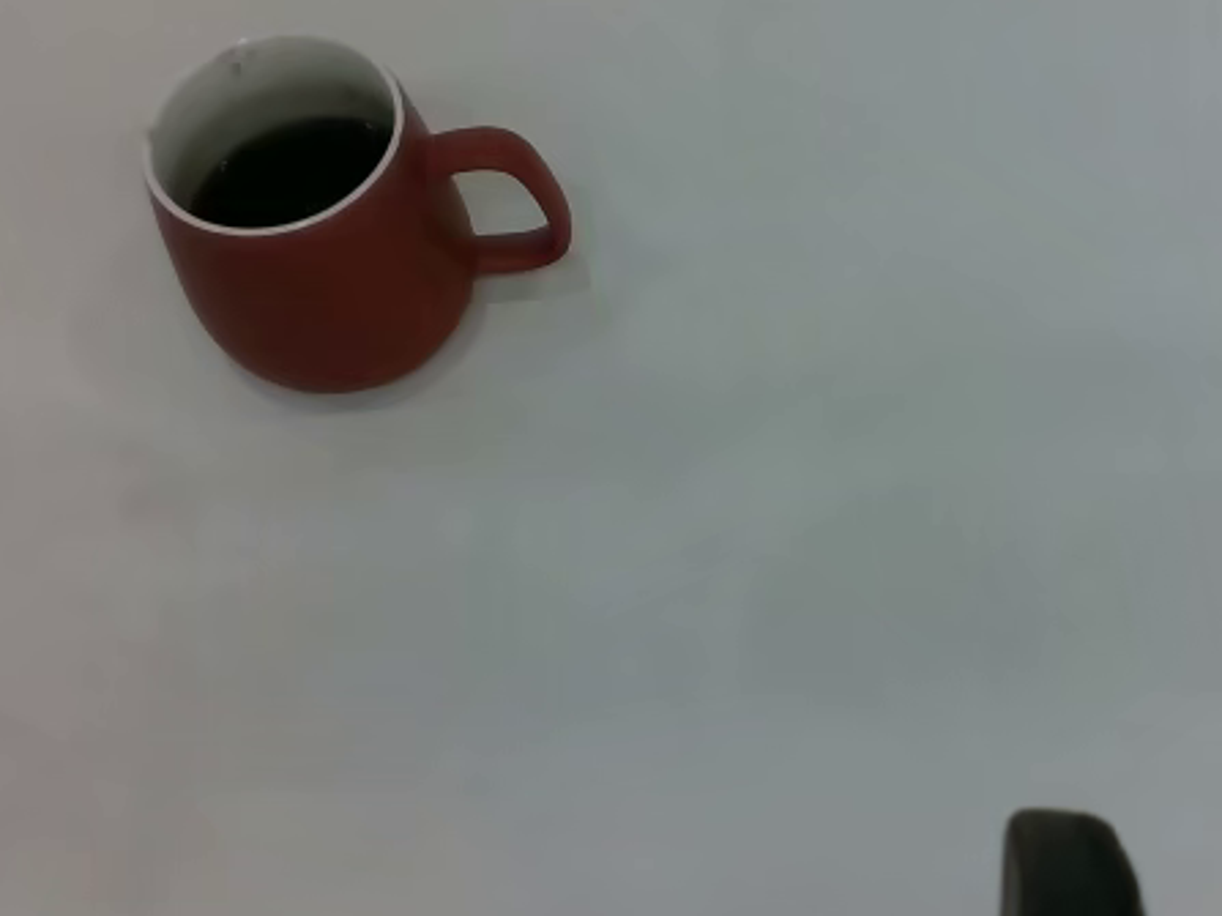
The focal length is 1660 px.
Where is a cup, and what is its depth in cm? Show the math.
Location: (315, 277)
Edges: (226, 52), (448, 340)
Span in pixels = √((448 − 226)² + (340 − 52)²) = 364 px
Real span ≈ 11.3 cm
Distance = focal length × real span / span in pixels = 1660 × 11.3 / 364 = 51.5 cm
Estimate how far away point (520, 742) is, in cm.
49.5
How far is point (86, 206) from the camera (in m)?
0.597
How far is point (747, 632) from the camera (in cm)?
51.1
